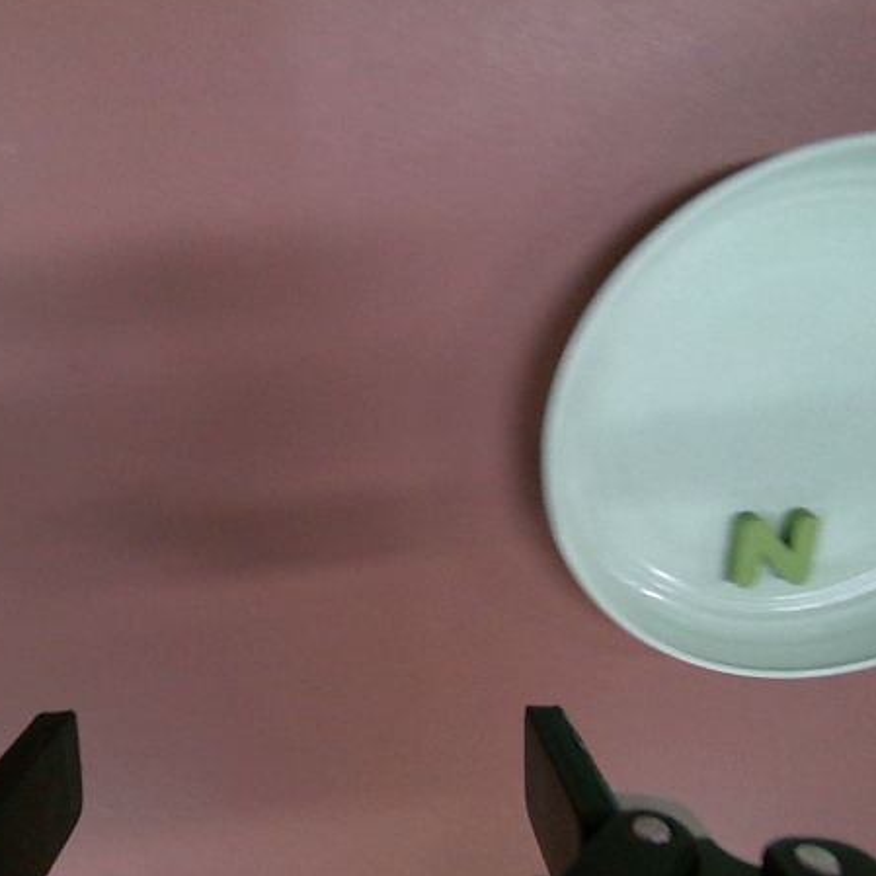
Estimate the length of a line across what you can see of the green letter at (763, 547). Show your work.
Physical size ≈ 3.1 cm
Endpoints: (731, 549), (815, 546)
Size in the image = √((815 - 731)² + (549 - 546)²) = 84 px
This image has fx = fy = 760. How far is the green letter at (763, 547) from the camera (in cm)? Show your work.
Depth = focal length · physical size / size in the image = 760 · 3.1 / 84 = 28.0 cm
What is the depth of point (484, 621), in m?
0.316
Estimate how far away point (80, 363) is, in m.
0.284
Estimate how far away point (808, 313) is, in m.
0.264
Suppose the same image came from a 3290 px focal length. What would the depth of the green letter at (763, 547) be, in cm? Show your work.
Depth = focal length · physical size / size in the image = 3290 · 3.1 / 84 = 121.4 cm
